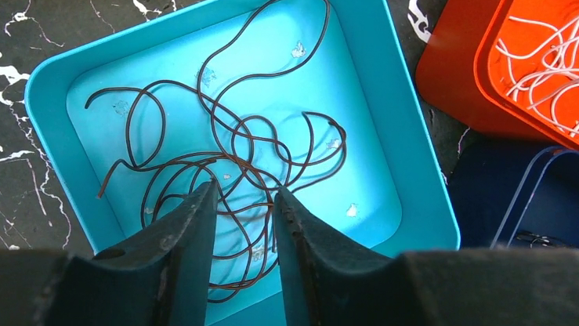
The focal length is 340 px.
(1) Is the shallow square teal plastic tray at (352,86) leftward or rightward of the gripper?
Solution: Looks like right.
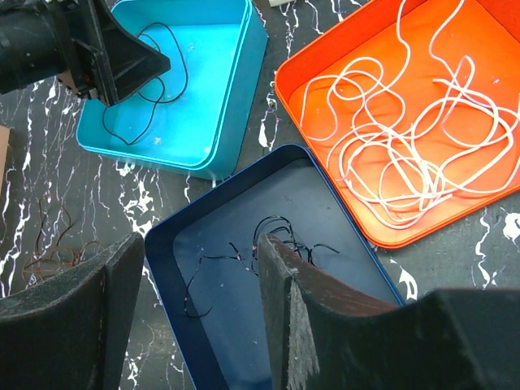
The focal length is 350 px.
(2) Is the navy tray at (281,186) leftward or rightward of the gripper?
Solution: Looks like right.
